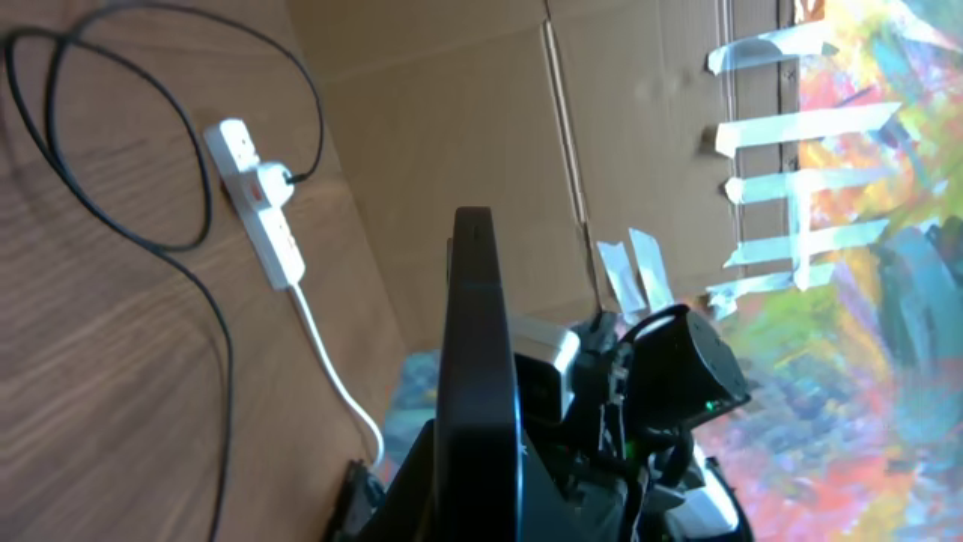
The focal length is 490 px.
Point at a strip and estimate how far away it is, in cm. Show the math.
Location: (820, 122)
Opposite edges: (717, 141), (891, 116)
Apparent size = √((891 − 717)² + (141 − 116)²) = 176 px
True size ≈ 32.7 cm
Distance = focal length × true size / apparent size = 490 × 32.7 / 176 = 91.0 cm
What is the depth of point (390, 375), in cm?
96.0
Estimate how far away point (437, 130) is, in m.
0.939
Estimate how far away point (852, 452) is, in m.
1.209
